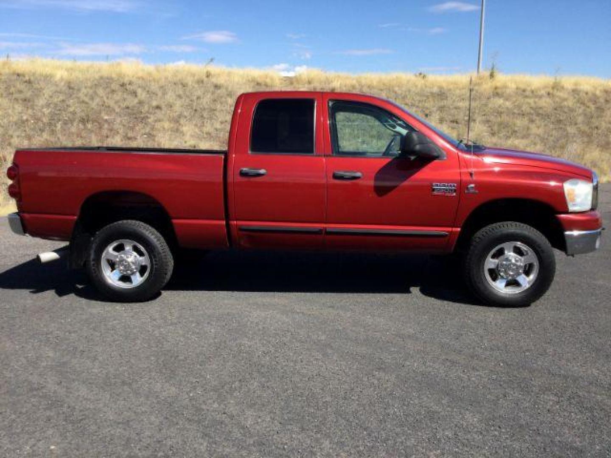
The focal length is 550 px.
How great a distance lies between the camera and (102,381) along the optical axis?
3.69 m

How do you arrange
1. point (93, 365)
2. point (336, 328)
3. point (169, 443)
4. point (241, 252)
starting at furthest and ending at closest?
point (241, 252) → point (336, 328) → point (93, 365) → point (169, 443)

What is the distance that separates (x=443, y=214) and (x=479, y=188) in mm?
399

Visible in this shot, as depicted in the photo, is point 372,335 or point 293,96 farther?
point 293,96

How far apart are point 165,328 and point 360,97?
2820 millimetres

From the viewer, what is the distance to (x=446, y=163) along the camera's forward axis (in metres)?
5.12

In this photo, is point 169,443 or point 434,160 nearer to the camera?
point 169,443

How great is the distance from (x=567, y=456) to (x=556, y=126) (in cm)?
2507

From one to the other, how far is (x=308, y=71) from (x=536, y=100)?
12.6 meters

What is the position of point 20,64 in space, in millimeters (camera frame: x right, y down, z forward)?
(-14817, -8560, 28703)

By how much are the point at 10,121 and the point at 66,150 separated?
19.7 metres

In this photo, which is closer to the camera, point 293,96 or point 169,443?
point 169,443

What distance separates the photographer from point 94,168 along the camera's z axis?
525cm

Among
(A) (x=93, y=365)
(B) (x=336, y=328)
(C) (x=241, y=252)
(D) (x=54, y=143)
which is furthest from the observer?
(D) (x=54, y=143)

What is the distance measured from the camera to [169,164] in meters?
5.22

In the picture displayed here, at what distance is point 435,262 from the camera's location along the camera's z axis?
23.0 feet

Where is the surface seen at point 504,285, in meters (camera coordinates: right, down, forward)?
(1.89, 0.54, 5.26)

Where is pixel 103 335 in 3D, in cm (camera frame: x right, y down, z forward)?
(-166, 87, 454)

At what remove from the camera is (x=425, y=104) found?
27.5m

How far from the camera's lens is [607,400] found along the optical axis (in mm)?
3459

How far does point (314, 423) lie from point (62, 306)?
3.18 m

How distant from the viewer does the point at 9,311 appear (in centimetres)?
507

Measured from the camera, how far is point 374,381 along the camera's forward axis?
3.69 meters
